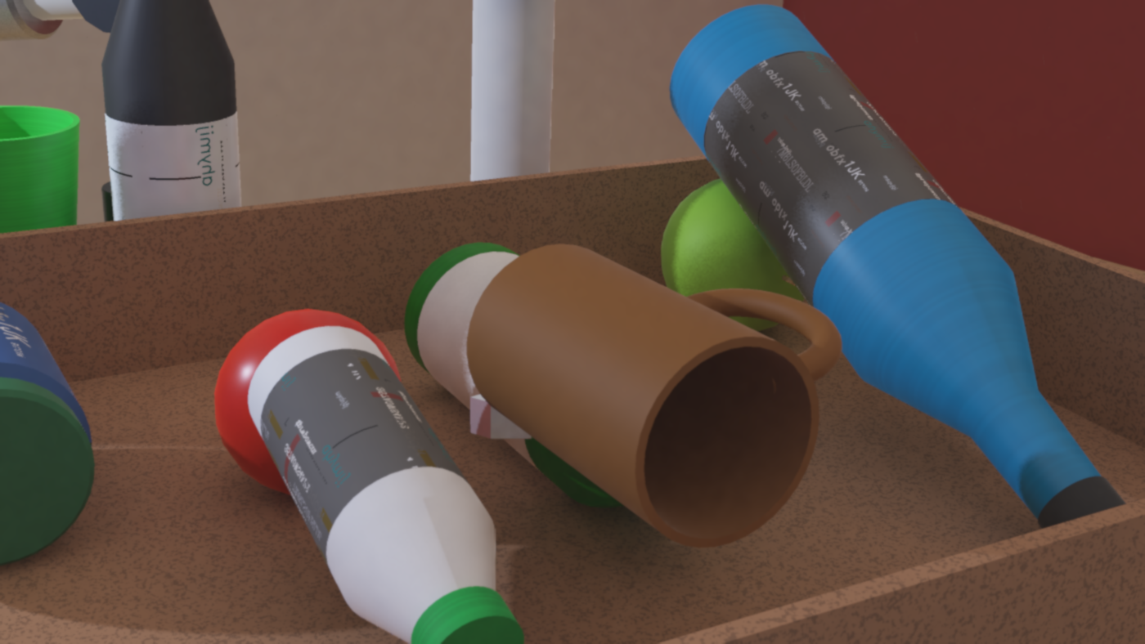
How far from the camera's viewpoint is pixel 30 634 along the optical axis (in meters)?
0.471

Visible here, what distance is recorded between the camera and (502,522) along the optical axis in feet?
1.810

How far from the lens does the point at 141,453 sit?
0.594 meters

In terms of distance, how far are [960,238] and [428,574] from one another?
281 millimetres

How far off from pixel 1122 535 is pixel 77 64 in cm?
280.3

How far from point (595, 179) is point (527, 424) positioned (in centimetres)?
31.1

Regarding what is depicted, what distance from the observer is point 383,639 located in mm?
475

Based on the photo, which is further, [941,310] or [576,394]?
[941,310]

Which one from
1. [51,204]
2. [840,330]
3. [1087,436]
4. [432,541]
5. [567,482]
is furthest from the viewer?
[51,204]

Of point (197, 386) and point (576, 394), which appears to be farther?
point (197, 386)

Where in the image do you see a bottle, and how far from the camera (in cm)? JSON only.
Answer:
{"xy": [878, 248], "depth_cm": 58.6}

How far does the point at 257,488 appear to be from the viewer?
570 millimetres

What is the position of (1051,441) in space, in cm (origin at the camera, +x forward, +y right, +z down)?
(54.0, 17.9, 4.5)

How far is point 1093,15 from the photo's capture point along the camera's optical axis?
3.691 metres

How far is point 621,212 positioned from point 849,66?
11.982 ft

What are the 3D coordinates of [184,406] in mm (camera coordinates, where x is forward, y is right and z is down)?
(638, -172, 38)

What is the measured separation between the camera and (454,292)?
619mm

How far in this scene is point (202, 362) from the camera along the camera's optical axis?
68.5 centimetres
